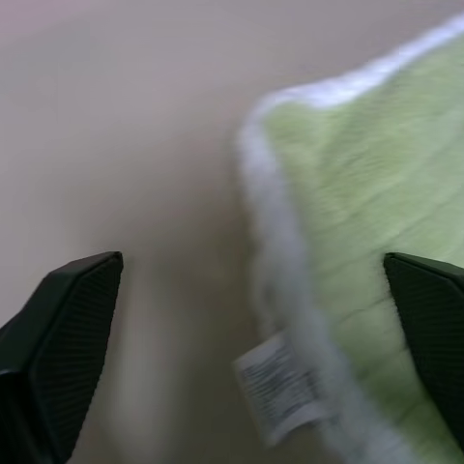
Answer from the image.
Q1. What is the camera-relative position of the small white tag, in millimeters, with the axes x right, y down, z forward?
A1. [15, 37, 89]

